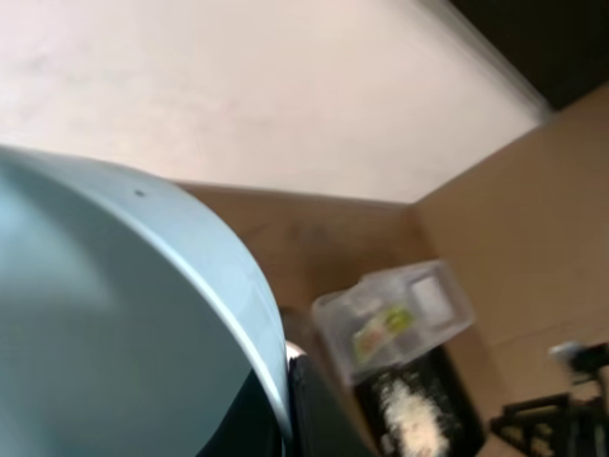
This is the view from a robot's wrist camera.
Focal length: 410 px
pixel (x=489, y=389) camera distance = 94 cm
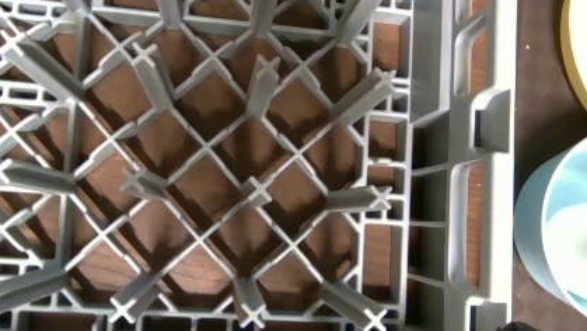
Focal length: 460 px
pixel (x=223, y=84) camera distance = 28 cm
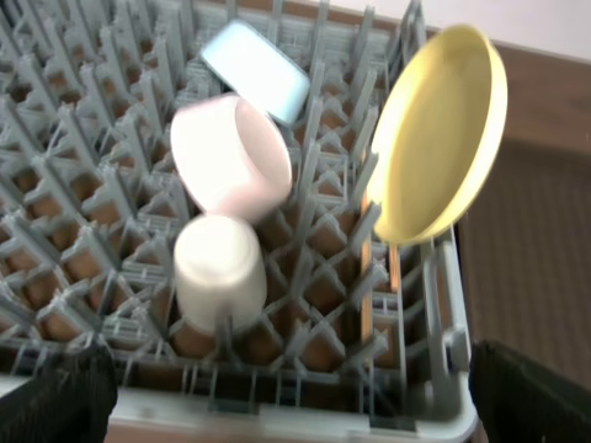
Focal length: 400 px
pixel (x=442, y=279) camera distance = 31 cm
